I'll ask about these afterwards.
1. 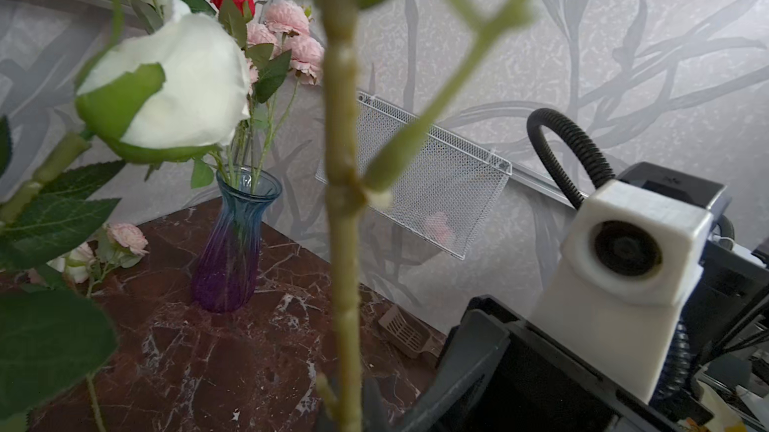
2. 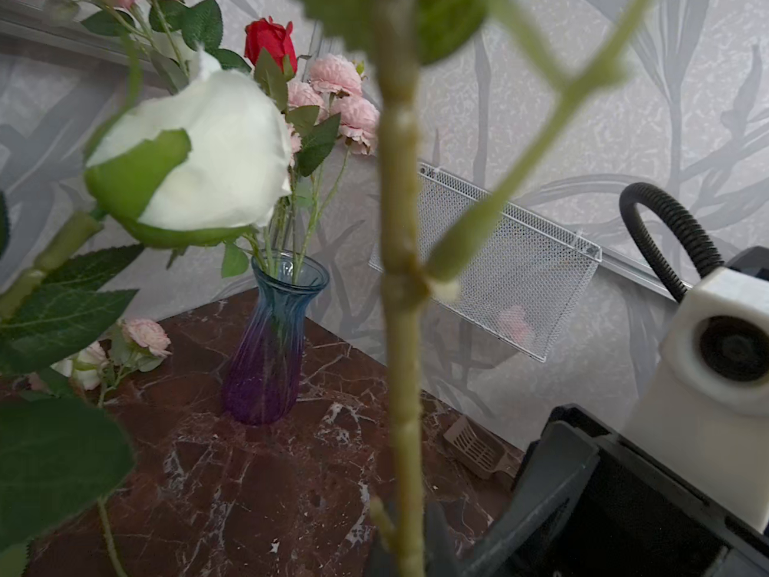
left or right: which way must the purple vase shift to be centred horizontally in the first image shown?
right
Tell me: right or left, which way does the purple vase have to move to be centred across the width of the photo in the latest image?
right
